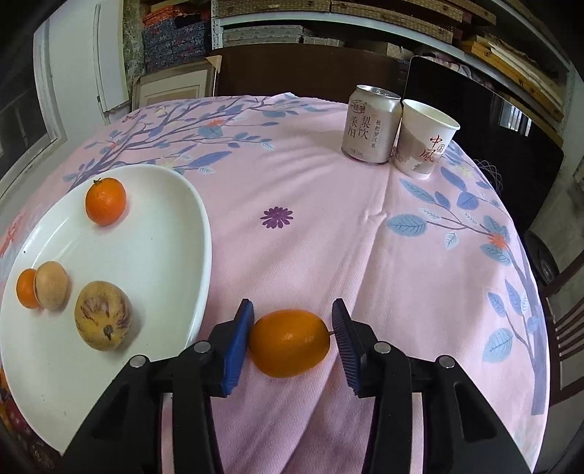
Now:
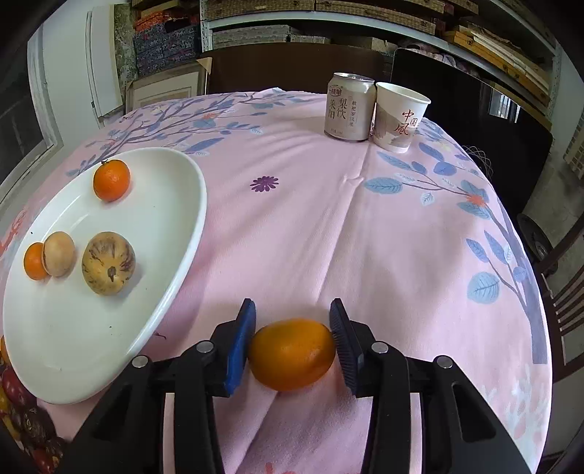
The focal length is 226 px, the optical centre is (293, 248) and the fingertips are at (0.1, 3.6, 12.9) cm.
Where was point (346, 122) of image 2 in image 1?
[368, 142]
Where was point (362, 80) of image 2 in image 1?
[387, 97]
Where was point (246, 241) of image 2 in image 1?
[258, 294]
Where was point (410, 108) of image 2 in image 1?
[438, 133]
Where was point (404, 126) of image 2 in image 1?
[430, 152]
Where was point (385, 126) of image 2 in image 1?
[409, 151]
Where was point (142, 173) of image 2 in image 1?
[139, 193]
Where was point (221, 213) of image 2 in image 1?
[227, 253]
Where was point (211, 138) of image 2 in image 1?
[217, 151]
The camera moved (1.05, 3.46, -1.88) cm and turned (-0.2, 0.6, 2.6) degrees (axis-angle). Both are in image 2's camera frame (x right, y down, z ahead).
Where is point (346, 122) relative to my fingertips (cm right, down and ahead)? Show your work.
Same point in image 1: (368, 142)
Lens distortion: too large to triangulate
Depth ≈ 24.7 cm
Right of the camera ≈ 6.7 cm
Down from the camera ≈ -16.0 cm
From the fingertips = (right, down, depth) − fingertips = (6.7, -16.0, 24.7) − (0.1, 3.6, 12.9) = (6.6, -19.6, 11.8) cm
Between the fingers? no
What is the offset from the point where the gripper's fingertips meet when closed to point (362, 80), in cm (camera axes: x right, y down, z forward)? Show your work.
Same point in image 1: (387, 97)
Lens distortion: too large to triangulate
Depth ≈ 20.8 cm
Right of the camera ≈ 8.4 cm
Down from the camera ≈ -20.5 cm
From the fingertips = (right, down, depth) − fingertips = (8.4, -20.5, 20.8) − (0.1, 3.6, 12.9) = (8.3, -24.1, 7.9) cm
Between the fingers? no
